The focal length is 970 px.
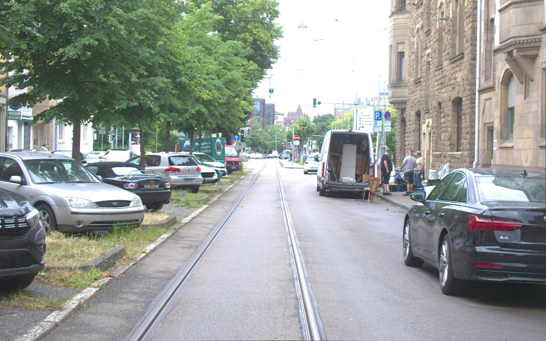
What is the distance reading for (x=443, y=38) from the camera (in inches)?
1574

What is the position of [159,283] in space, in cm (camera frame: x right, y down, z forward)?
(-132, 137, 1155)

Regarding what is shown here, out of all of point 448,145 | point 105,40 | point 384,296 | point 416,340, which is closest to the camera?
point 416,340

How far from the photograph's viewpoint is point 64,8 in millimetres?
19561

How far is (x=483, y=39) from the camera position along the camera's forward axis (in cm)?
3233

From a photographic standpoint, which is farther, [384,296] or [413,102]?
[413,102]

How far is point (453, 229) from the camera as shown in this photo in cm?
1088

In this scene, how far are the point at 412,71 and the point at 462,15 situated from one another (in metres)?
14.0

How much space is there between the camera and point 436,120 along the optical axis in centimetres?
4147

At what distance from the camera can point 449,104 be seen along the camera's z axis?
1539 inches

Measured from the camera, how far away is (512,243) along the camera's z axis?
9.95 metres

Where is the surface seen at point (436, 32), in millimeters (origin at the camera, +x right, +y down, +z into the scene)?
(7039, -5687, 41519)

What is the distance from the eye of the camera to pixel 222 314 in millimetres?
9175

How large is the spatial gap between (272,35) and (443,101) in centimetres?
2402

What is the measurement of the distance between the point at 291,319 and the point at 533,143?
18.4m

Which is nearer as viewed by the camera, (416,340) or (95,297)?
(416,340)

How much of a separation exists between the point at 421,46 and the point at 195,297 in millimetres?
38995

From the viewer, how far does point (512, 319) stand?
32.0 feet

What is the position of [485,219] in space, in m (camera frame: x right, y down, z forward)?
(2.26, 0.55, 10.28)

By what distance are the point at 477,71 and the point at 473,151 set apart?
2683 mm

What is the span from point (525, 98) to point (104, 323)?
2054 centimetres

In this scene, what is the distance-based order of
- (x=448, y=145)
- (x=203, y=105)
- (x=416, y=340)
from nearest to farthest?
(x=416, y=340) < (x=203, y=105) < (x=448, y=145)

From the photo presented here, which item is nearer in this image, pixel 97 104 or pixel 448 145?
pixel 97 104
